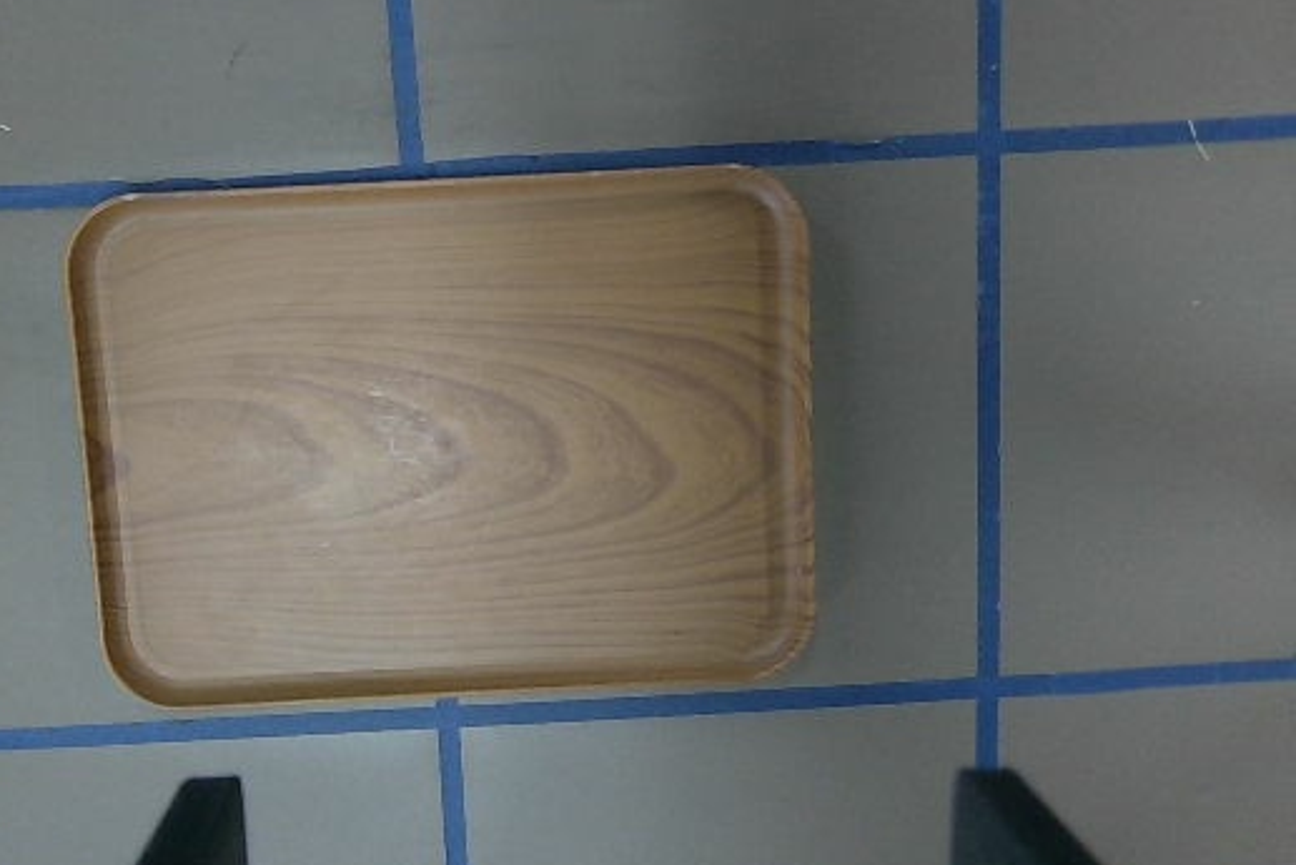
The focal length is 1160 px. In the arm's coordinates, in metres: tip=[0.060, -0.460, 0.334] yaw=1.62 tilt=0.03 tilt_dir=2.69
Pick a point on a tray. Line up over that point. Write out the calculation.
Tray: at (429, 437)
Going straight down, the gripper lands at: (525, 448)
Offset right in the picture ~ -0.041 m
Offset up in the picture ~ 0.006 m
Picture right, in the arm's axes = (cos(yaw), sin(yaw)) = (cos(1.62), sin(1.62)) = (-0.049, 0.999)
Picture up, in the arm's axes = (-sin(yaw), cos(yaw)) = (-0.999, -0.049)
Move = offset right * picture right + offset up * picture up = -0.041 * (-0.049, 0.999) + 0.006 * (-0.999, -0.049) = (-0.004, -0.041) m
New position = tip + move = (0.060, -0.460) + (-0.004, -0.041) = (0.056, -0.501) m
Length of the move = sqrt((-0.004)**2 + (-0.041)**2) = 0.041 m
Lined up already (within 0.02 m)? 0.041 >= 0.02, so no
